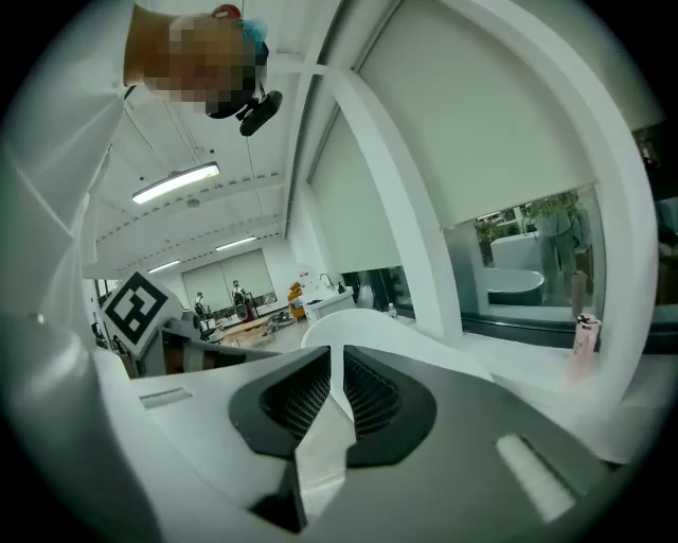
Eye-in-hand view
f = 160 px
Could you tell me how far apart the spot at (324, 147) and the spot at (430, 230) really are? Round it. About 1.7m.
Could you tell me how far apart the spot at (267, 274) and the spot at (221, 279) really are? Round it. About 1.4m.
Could you tell me how far apart the spot at (339, 238) and the spot at (375, 252) really are? Round it. About 0.7m.
